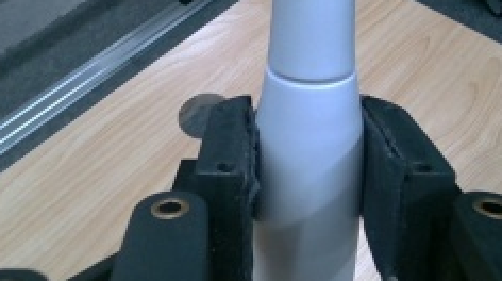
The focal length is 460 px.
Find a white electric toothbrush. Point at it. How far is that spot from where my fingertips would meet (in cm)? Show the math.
Where the fingertips would meet: pixel (297, 139), depth: about 11.4 cm
White electric toothbrush: pixel (309, 109), depth: about 8.6 cm
Ahead = object depth - fingertip depth = 8.6 - 11.4 = -2.8 cm
Right of the fingertips: about 0.0 cm
Down from the fingertips: about -0.7 cm
Distance = sqrt(ahead^2 + right^2 + down^2) = sqrt((-2.8)^2 + 0.0^2 + (-0.7)^2) = 2.9 cm
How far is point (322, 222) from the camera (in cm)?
9.4
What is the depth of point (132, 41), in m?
1.267
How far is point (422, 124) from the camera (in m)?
0.393
